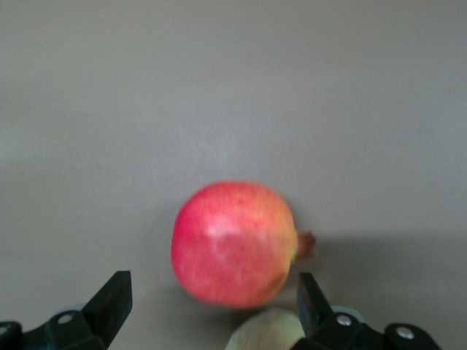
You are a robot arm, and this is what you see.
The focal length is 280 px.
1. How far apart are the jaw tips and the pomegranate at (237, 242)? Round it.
about 3 cm
